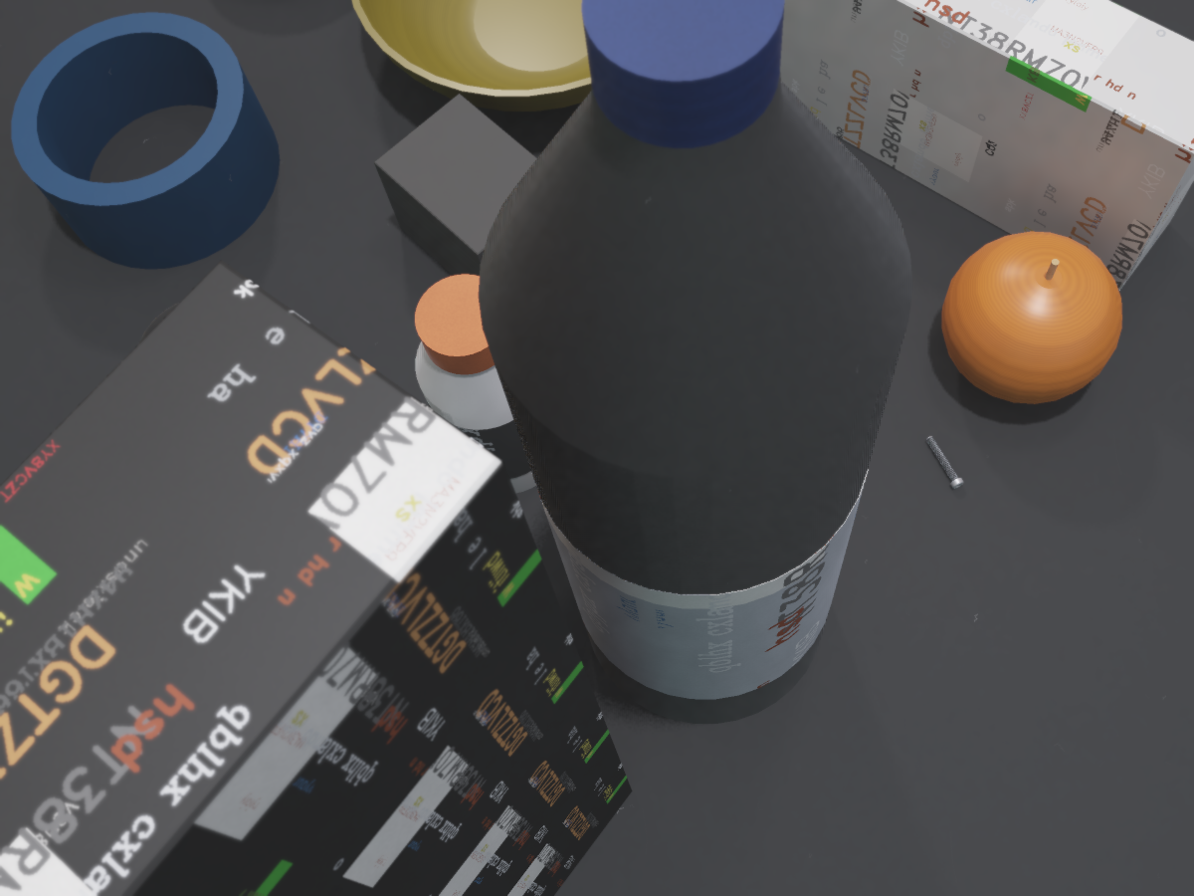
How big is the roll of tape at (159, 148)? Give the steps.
Physical span ≈ 10.8 cm
Opposite edges: (68, 38), (234, 239)
Span in pixels = √((234 - 68)² + (239 - 38)²) = 261 px
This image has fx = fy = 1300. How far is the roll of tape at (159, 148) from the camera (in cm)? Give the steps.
Depth = focal length × physical span / span in pixels = 1300 × 10.8 / 261 = 53.8 cm
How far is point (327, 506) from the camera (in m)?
0.18
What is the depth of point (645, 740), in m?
0.46
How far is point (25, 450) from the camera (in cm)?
52.6
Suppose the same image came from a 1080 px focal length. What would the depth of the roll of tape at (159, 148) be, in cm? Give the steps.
Depth = focal length × physical span / span in pixels = 1080 × 10.8 / 261 = 44.7 cm
